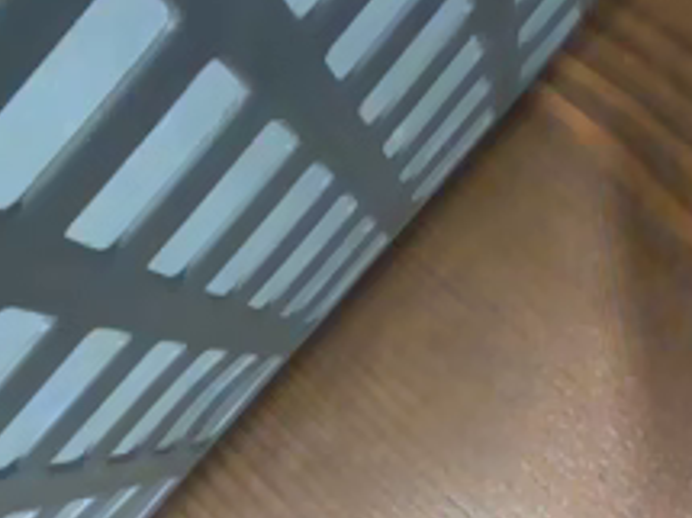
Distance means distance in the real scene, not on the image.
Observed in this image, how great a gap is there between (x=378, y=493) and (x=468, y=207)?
8.0 centimetres

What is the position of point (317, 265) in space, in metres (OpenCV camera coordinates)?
(-0.005, 0.001, 0.204)

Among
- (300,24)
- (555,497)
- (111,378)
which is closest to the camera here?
(300,24)

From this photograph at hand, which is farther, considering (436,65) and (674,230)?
(674,230)

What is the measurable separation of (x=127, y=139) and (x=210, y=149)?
17 mm

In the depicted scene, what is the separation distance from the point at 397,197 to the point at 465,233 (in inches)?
2.53

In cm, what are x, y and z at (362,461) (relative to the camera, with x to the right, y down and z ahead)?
(0.5, 5.3, 27.3)

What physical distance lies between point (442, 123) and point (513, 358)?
86mm

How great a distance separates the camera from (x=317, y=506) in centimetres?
27.3

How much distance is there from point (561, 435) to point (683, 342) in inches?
1.53

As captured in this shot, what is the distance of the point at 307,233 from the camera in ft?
0.600

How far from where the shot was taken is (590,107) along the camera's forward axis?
0.912 feet

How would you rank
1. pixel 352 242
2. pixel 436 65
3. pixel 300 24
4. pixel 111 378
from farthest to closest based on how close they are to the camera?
pixel 352 242 → pixel 436 65 → pixel 111 378 → pixel 300 24

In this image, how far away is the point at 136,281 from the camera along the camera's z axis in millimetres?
135

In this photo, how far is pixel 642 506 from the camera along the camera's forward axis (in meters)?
0.254

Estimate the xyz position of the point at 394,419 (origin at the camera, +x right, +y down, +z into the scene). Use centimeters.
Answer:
(1.3, 4.2, 27.3)

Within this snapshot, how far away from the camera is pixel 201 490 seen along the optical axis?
0.926ft

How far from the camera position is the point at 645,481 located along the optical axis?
0.836 feet

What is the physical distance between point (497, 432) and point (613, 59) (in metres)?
0.104

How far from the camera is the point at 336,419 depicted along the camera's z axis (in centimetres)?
27.7

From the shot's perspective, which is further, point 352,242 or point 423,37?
point 352,242

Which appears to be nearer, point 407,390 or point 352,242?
point 352,242

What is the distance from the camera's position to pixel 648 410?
0.258 metres
